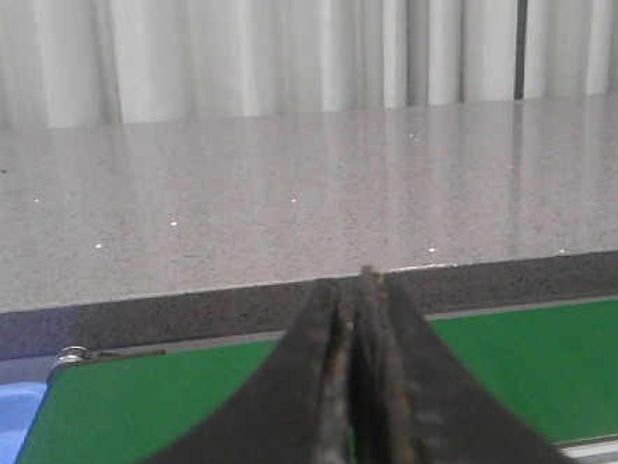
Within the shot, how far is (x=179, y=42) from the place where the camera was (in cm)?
111.9

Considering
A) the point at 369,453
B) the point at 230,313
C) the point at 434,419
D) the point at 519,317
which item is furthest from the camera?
the point at 230,313

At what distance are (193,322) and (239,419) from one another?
50.0 cm

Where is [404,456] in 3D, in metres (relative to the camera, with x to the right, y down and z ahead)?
(0.010, 0.023, 0.074)

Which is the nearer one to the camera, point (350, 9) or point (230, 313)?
point (230, 313)

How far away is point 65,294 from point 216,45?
0.669m

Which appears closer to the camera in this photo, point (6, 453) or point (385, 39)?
point (6, 453)

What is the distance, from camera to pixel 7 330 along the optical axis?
55.2 cm

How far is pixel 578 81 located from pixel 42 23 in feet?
2.995

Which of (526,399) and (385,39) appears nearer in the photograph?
(526,399)

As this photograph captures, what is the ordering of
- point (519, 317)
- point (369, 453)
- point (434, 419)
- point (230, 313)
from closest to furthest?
point (434, 419) < point (369, 453) < point (519, 317) < point (230, 313)

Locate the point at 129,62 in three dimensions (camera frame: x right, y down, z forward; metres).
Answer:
(-0.288, -0.273, 1.109)

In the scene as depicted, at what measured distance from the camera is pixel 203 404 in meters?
0.459

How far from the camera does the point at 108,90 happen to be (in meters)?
1.158

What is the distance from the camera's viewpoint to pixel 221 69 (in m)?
1.145

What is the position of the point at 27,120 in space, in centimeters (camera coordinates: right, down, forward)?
(-45.9, -18.4, 115.4)

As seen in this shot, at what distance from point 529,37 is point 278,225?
2.385ft

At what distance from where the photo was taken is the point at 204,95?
1.166 metres

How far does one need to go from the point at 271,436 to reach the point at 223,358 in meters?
0.445

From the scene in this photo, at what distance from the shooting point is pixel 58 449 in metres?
0.432

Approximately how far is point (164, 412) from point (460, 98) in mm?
918

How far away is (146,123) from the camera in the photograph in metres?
1.156

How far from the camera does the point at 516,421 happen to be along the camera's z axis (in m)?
0.072
